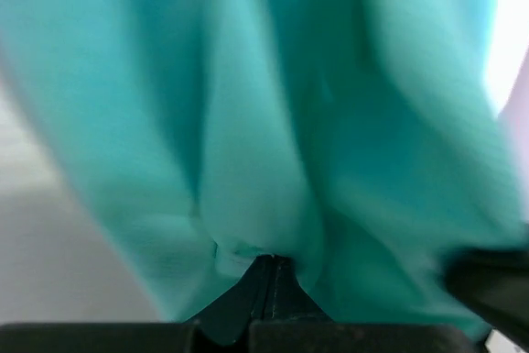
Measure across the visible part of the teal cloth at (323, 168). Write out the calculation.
Real size ~ 10.9 cm
Edge pixels: (62, 168), (513, 168)
Apparent size = 513 - 62 = 451 px
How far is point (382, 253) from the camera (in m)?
0.111
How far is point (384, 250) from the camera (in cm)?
10.9
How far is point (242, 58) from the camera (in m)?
0.098
